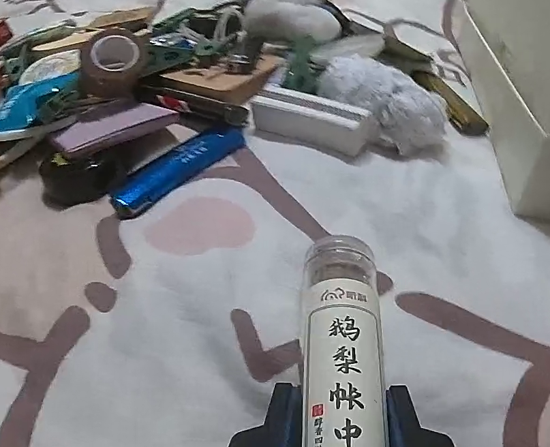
Can you tell me which is farther away, the point at (26, 63) or the point at (3, 219)? Use a full sentence.
As for the point at (26, 63) and the point at (3, 219), the farther away is the point at (26, 63).
Between the point at (542, 436) and the point at (273, 30), which is further from where the shot was taken? Use a full sentence.
Checking the point at (273, 30) against the point at (542, 436), the farther from the camera turns out to be the point at (273, 30).
Need to know the nearer one: the point at (16, 167) or the point at (411, 445). Use a full sentence.
Of the point at (16, 167) and the point at (411, 445), the lower depth value goes to the point at (411, 445).
What's the range from the camera to the point at (41, 212)? Use millimeters. Use a full sentence.
The camera's distance to the point at (41, 212) comes out to 189 mm.
